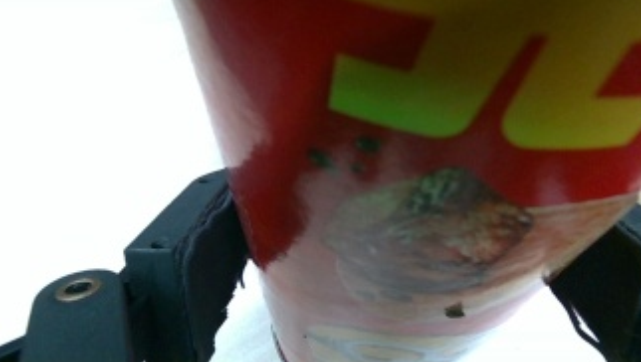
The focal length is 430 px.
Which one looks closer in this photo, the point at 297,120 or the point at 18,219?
the point at 297,120

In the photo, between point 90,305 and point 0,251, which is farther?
point 0,251

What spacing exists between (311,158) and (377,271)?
0.02 metres

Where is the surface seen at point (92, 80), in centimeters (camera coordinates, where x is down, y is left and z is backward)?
(-8.0, 18.0, -35.8)

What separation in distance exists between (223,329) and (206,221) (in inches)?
7.42

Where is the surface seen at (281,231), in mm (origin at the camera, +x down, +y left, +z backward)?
(7, 6, -65)

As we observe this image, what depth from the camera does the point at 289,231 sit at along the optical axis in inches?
2.48

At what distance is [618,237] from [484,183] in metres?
0.05

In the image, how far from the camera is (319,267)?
0.07 m

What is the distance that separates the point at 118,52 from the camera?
1.233 feet

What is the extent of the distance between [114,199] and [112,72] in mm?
124

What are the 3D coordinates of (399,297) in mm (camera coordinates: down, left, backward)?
(17, -12, -64)

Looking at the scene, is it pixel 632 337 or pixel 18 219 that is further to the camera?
pixel 18 219

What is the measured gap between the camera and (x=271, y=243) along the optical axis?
7.0 centimetres

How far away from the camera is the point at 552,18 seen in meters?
0.03

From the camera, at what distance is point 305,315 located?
0.264 feet

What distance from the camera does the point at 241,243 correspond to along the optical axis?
9.5cm

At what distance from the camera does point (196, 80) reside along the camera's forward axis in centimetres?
35.9

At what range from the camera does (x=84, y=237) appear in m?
0.28

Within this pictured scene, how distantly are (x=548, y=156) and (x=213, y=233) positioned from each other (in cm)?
6.1

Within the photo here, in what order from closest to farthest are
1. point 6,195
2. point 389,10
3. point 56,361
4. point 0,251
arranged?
point 389,10
point 56,361
point 0,251
point 6,195

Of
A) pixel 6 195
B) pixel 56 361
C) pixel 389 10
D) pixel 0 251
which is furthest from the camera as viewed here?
pixel 6 195

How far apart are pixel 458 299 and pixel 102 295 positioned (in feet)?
0.18
